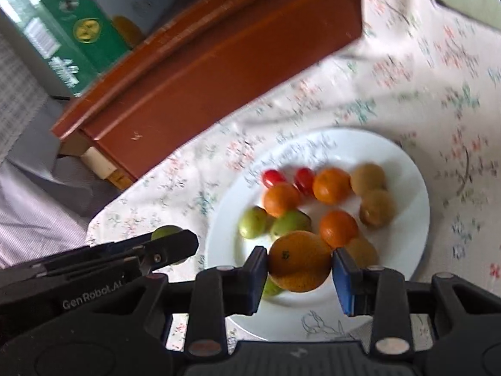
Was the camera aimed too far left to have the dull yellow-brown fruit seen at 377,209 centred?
yes

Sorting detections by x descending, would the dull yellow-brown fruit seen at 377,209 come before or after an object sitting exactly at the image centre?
before

